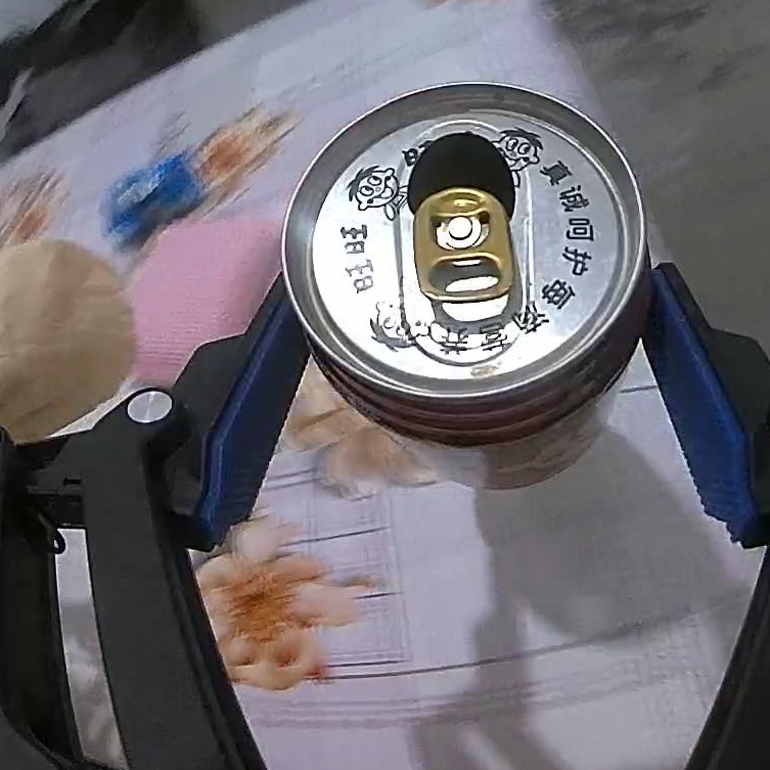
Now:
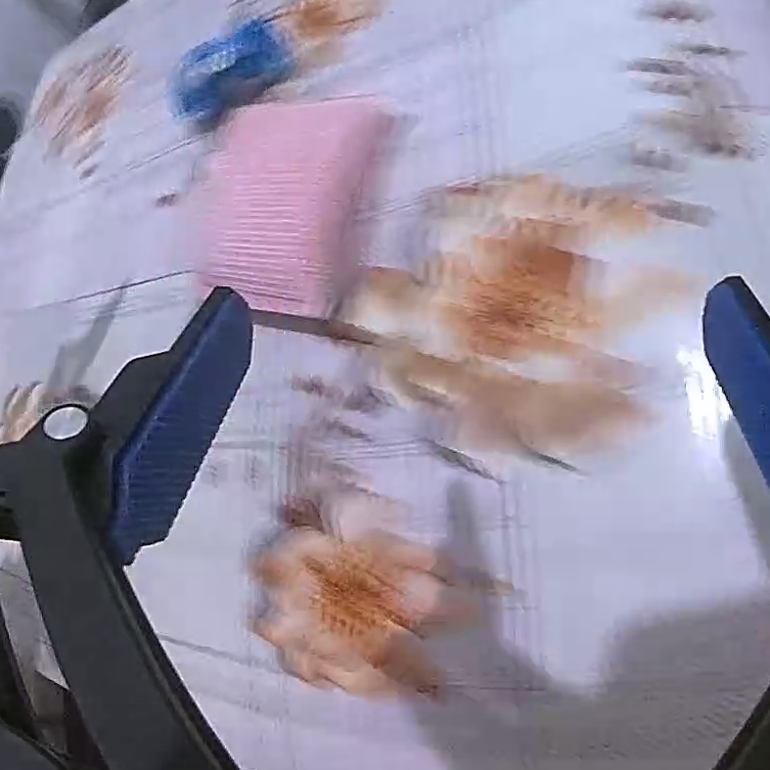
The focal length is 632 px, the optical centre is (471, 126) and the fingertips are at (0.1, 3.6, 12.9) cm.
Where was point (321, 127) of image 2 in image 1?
[228, 244]
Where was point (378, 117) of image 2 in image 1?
[273, 235]
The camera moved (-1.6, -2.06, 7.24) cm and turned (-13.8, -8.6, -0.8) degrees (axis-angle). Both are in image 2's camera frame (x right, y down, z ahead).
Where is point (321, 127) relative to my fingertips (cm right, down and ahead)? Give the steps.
Same point in image 1: (228, 244)
Lens distortion: too large to triangulate
Depth by eye ≈ 28.2 cm
Right of the camera = (x − centre x) × depth / focal length = (321 − 471) × 28.2 / 632 = -6.7 cm
Down from the camera = (y − centre y) × depth / focal length = (127 − 126) × 28.2 / 632 = 0.0 cm
From the fingertips = (right, down, depth) − fingertips = (-6.7, 0.0, 28.2) − (0.1, 3.6, 12.9) = (-6.8, -3.6, 15.3) cm
Between the fingers? no
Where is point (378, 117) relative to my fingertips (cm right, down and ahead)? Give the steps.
Same point in image 1: (273, 235)
Lens distortion: too large to triangulate
Depth by eye ≈ 29.1 cm
Right of the camera = (x − centre x) × depth / focal length = (378 − 471) × 29.1 / 632 = -4.3 cm
Down from the camera = (y − centre y) × depth / focal length = (117 − 126) × 29.1 / 632 = -0.4 cm
From the fingertips = (right, down, depth) − fingertips = (-4.3, -0.4, 29.1) − (0.1, 3.6, 12.9) = (-4.4, -4.0, 16.2) cm
Between the fingers? no
